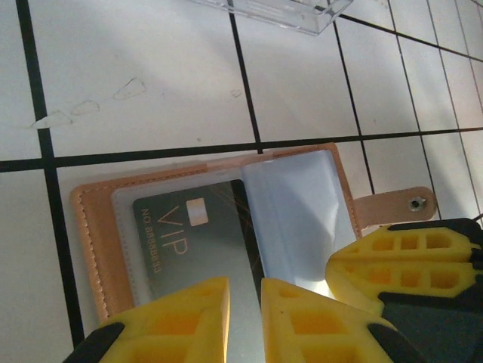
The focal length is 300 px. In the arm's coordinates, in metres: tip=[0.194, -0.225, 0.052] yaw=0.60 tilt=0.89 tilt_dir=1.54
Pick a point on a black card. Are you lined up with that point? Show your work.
Black card: at (196, 242)
Spot straight below the gripper: (191, 281)
Offset right in the picture ≈ 0.001 m
Offset up in the picture ≈ 0.016 m
Picture right, in the arm's axes = (cos(yaw), sin(yaw)) = (cos(0.60), sin(0.60)) = (0.825, 0.565)
Picture up, in the arm's axes = (-sin(yaw), cos(yaw)) = (-0.565, 0.825)
Move = offset right × picture right + offset up × picture up = 0.001 × (0.825, 0.565) + 0.016 × (-0.565, 0.825) = (-0.008, 0.014) m
New position = tip + move = (0.194, -0.225) + (-0.008, 0.014) = (0.186, -0.211) m
Length of the move = √((-0.008)² + 0.014²) = 0.016 m
Lined up (within 0.02 m)? 0.016 < 0.02, so yes
